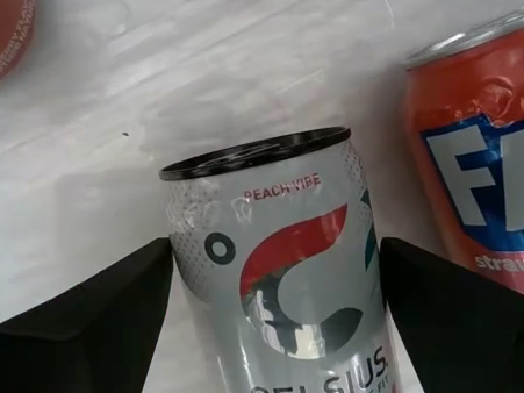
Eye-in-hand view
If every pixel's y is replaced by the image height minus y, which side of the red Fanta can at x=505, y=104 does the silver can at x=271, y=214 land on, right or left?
Left
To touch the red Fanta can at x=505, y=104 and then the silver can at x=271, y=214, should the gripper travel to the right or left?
Left
